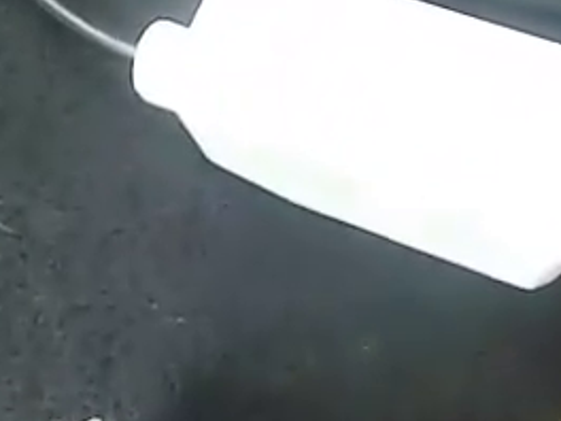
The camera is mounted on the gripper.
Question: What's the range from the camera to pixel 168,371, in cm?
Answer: approximately 15.3 centimeters

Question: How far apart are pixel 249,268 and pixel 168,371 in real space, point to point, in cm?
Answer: approximately 2.1 centimeters

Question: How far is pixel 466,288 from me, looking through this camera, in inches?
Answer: approximately 5.9 inches

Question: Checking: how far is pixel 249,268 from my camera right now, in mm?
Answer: approximately 155 millimeters

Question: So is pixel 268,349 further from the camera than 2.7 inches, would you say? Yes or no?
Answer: yes

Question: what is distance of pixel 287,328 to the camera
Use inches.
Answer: approximately 6.0 inches

